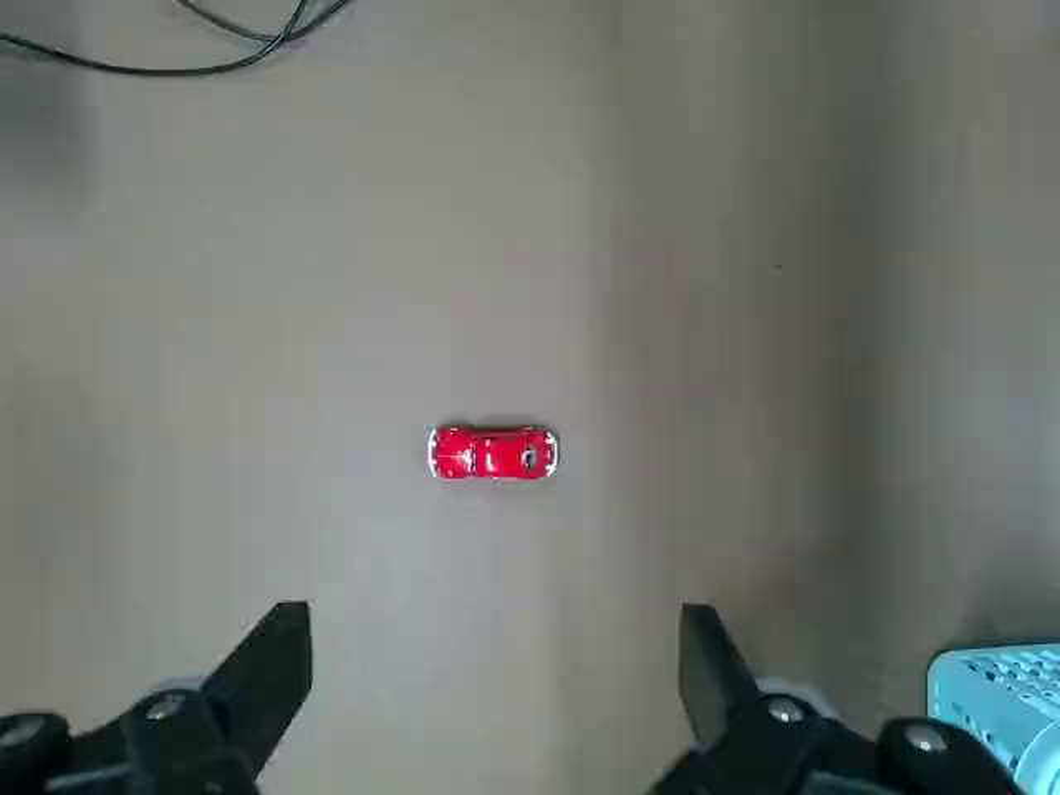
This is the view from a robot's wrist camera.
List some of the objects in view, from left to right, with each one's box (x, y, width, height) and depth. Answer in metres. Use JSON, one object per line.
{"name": "red toy car", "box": [427, 426, 131, 54], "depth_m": 0.579}
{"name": "light blue plastic basket", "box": [928, 644, 132, 151], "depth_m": 0.522}

